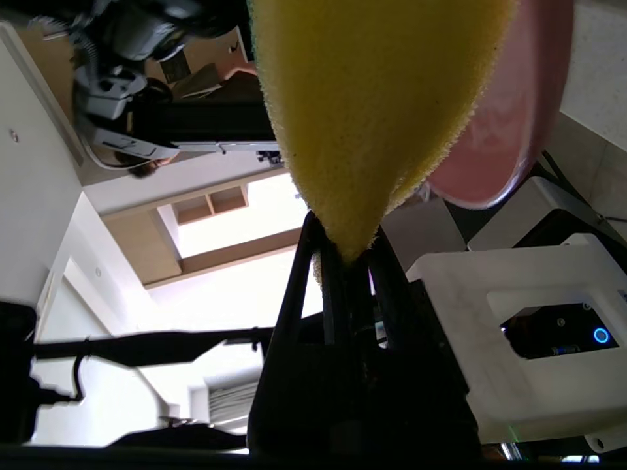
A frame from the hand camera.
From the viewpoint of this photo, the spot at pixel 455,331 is 0.3 m away.
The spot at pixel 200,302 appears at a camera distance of 4.0 m.
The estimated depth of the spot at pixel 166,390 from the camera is 4.2 m.
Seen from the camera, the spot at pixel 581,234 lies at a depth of 0.5 m.
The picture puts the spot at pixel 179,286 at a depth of 3.8 m.
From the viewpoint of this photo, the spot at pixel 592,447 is 0.4 m away.
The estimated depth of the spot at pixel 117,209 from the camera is 3.4 m.
